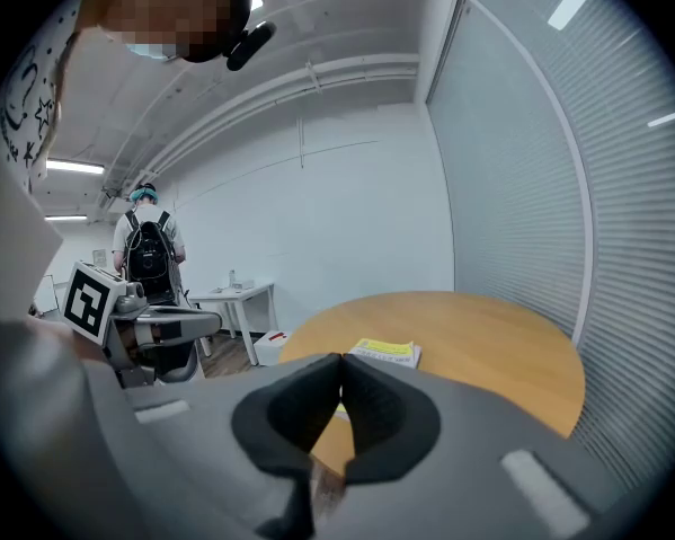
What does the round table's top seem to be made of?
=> Wood or wood laminate
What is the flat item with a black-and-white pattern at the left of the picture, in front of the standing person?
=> It is a square black-and-white marker tag.
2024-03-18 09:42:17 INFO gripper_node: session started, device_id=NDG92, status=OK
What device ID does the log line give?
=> The device ID in the log line is NDG92.
Of the spot at pixel <351, 238> and the book @ <384, 350>, which is a longer way from the camera?
=> The spot at pixel <351, 238>.
Check which of the spot at pixel <338, 118> and the spot at pixel <414, 298> is farther from the camera.
=> The spot at pixel <338, 118>.
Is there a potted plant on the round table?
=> No, there isn't.
